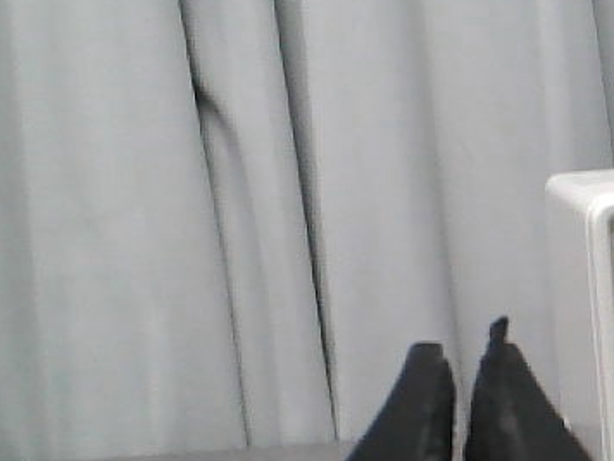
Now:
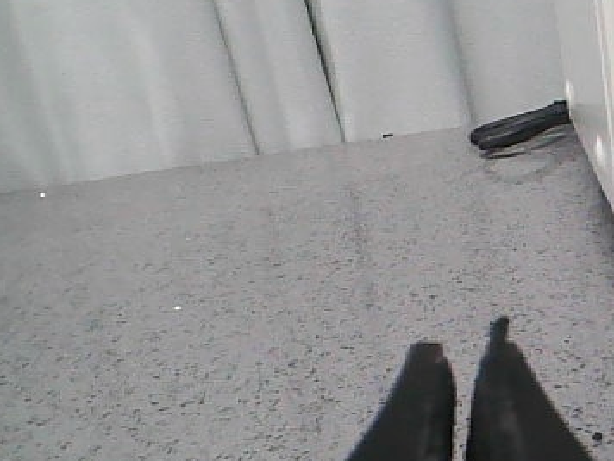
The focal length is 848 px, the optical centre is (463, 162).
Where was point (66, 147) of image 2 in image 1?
[57, 420]
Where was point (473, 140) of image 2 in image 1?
hidden
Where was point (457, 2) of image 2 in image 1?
[461, 304]
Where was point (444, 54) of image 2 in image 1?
hidden
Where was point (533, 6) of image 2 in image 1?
[533, 313]
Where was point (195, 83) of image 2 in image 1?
[198, 366]
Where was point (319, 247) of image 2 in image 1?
out of view
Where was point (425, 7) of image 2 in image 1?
[429, 308]
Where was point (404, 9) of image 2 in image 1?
[410, 309]
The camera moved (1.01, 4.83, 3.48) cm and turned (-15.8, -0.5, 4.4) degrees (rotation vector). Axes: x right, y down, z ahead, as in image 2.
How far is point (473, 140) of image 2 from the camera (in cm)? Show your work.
Match in image 1: hidden, so can't triangulate
Depth by eye: about 60.7 cm
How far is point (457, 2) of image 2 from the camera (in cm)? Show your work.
Match in image 1: (461, 304)
Lens distortion: small
Without the rotation = (461, 304) rotated by (15.8, 0.5, -4.4) degrees = (470, 68)
Disparity in y = 68 - 2 = 66 px
Pixels from centre = 68 - 162 = -94 px
Depth = (focal length * move down - pixels from centre * move ahead) / disparity = (848 * 4.83 - (-94) * 3.48) / 66 = (4095.84 - (-327.12)) / 66 = 4422.96 / 66 = 67.0 cm
